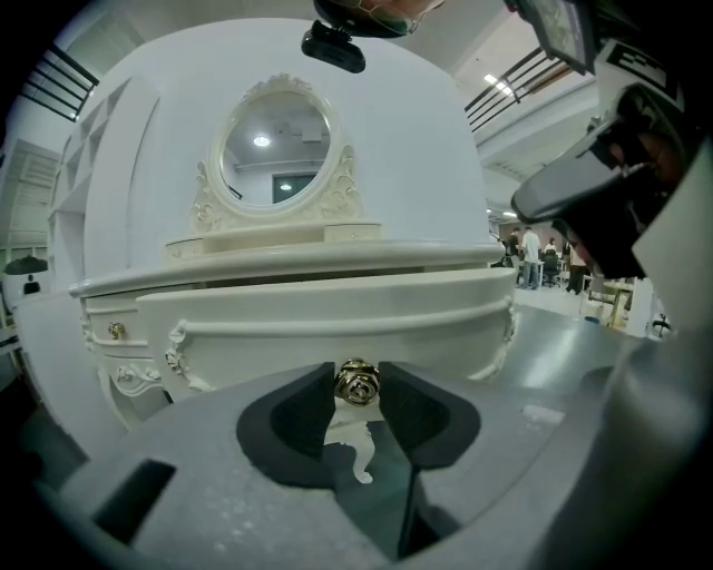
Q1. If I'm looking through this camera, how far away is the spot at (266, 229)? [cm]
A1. 45

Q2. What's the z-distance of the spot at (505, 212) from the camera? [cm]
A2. 421

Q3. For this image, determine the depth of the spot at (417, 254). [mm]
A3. 197

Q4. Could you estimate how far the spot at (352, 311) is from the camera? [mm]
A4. 122

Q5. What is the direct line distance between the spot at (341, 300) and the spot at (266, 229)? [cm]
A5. 45

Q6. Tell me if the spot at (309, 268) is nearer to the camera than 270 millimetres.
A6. Yes

